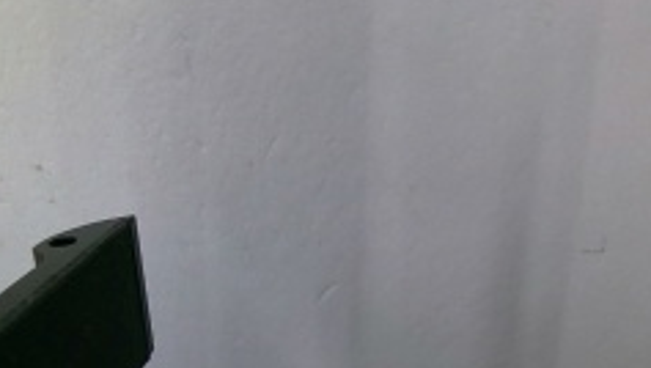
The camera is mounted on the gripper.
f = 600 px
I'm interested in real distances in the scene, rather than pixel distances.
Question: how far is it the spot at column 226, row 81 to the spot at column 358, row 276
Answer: 71 mm

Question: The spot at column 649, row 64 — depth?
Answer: 159 mm

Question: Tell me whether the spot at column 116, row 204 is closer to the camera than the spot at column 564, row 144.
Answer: No

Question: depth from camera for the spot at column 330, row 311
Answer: 188 mm

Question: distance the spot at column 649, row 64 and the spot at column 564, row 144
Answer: 31 mm

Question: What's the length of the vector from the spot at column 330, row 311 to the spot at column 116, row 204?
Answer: 75 mm

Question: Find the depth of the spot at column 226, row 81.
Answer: 180 mm

